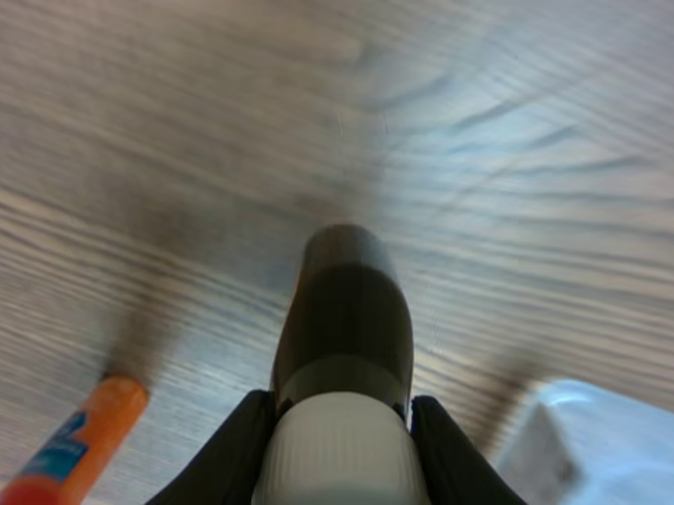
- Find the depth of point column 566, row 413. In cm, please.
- Measured from the camera, point column 566, row 413 is 23.9 cm away.
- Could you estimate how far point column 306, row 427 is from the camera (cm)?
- Point column 306, row 427 sits 7.4 cm from the camera.
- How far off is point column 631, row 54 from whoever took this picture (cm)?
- From the viewpoint of this photo, point column 631, row 54 is 19.2 cm away.
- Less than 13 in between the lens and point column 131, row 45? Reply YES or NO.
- YES.
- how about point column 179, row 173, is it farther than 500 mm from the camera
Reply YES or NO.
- NO.
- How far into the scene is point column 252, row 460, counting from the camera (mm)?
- Point column 252, row 460 sits 76 mm from the camera.
